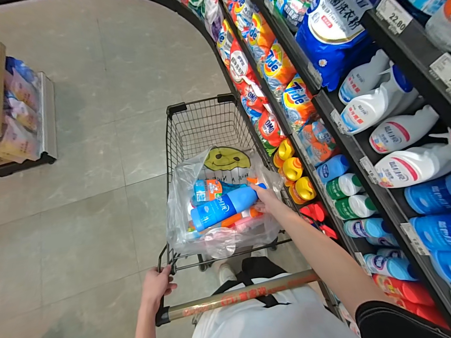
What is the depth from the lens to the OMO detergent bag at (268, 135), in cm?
127.8
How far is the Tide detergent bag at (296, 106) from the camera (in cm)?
98.2
